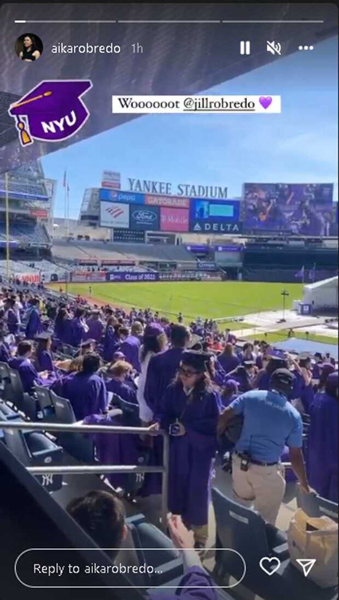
The width of the woman wearing sunglasses near [190, 440] is 0.57 metres.
The security guard in blue shirt near [265, 445] and the woman wearing sunglasses near [190, 440] are 0.65 metres apart.
Taking its longest dimension, the woman wearing sunglasses near [190, 440] measures about 1.71 metres.
The distance between the camera and the security guard in blue shirt near [265, 445] comes out to 4.59 metres.
